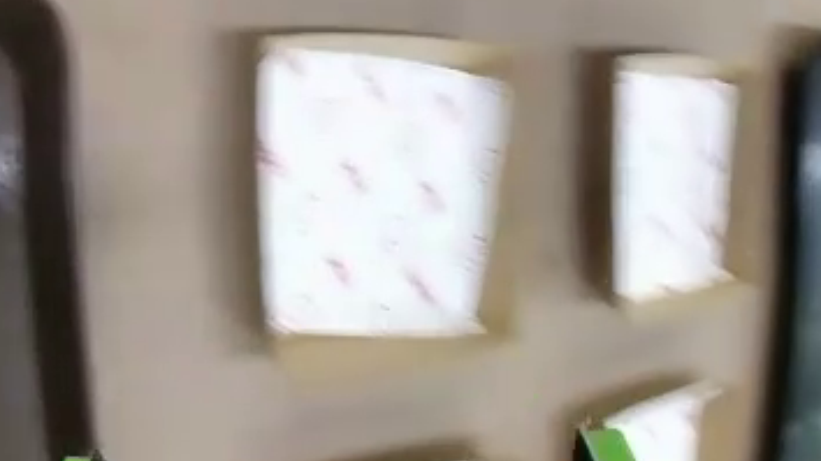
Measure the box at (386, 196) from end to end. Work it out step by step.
Real span ≈ 16.3 cm
Edge pixels: (384, 34), (389, 368)
Span in pixels = √((389 − 384)² + (368 − 34)²) = 334 px
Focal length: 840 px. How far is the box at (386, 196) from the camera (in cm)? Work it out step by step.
Depth = focal length × real span / span in pixels = 840 × 16.3 / 334 = 41.0 cm
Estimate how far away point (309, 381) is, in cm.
39.3
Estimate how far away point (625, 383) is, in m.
0.506
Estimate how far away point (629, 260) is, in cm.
49.1
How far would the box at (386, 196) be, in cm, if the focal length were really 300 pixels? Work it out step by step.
Depth = focal length × real span / span in pixels = 300 × 16.3 / 334 = 14.6 cm
